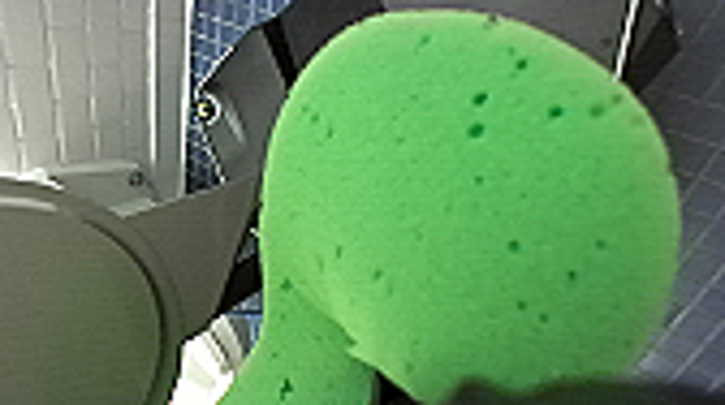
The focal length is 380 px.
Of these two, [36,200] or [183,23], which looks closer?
[36,200]

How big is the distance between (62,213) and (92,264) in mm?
24

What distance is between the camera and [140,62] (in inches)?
43.28

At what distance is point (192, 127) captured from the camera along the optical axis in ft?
3.765

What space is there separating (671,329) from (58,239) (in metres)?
0.900

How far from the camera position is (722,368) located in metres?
0.664

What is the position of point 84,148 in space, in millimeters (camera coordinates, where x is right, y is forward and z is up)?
(-763, 1066, 163)

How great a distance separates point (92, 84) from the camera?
1026mm

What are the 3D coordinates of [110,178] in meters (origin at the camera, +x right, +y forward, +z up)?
(-0.664, 1.028, 0.074)

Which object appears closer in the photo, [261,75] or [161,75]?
[261,75]

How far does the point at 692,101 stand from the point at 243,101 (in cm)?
70.7

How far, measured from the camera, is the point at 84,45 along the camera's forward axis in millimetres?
975

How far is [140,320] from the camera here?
16.4 centimetres

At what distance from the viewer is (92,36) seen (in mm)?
984

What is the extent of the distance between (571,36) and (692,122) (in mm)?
382

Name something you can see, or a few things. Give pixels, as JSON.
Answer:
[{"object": "sponge", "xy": [476, 204]}]

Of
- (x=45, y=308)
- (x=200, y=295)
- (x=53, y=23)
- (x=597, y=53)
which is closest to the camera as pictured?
(x=45, y=308)

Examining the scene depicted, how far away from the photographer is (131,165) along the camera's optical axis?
1.075 metres
